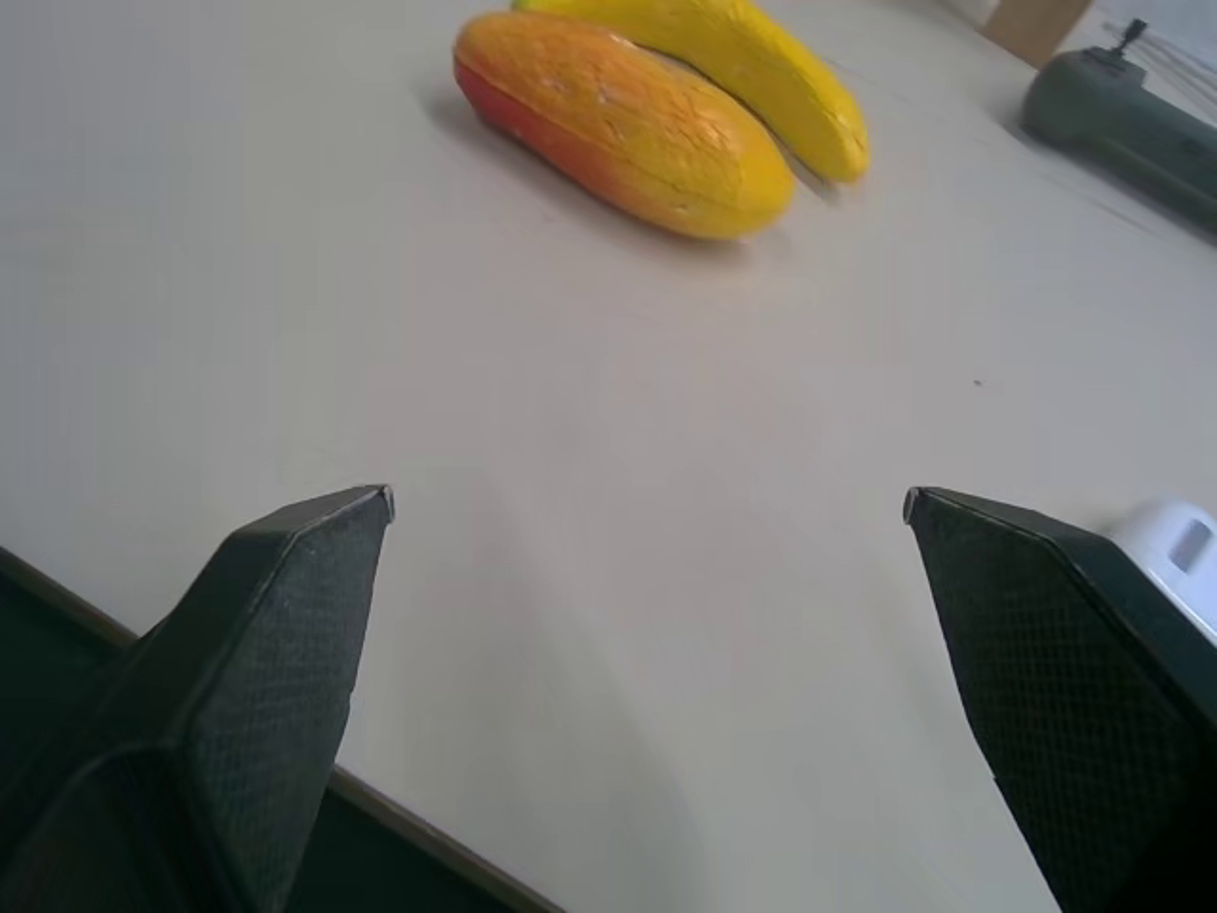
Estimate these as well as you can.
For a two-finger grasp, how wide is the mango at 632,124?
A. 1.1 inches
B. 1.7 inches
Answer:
B
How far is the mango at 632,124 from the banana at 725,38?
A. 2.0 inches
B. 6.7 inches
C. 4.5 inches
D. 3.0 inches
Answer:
C
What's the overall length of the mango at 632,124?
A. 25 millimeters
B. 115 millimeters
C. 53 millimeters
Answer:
B
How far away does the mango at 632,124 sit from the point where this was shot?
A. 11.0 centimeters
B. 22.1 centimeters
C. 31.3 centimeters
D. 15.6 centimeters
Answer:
B
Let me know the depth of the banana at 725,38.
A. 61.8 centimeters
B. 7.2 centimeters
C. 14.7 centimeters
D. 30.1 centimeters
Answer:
D
